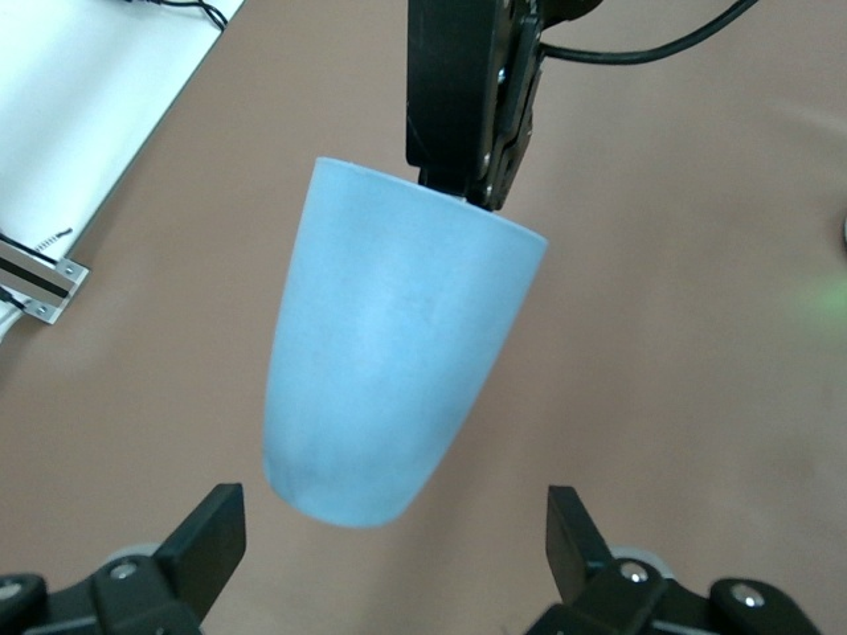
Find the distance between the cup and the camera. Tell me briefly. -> Approximately 20.5 centimeters.
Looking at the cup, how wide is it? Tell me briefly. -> roughly 9.7 centimeters
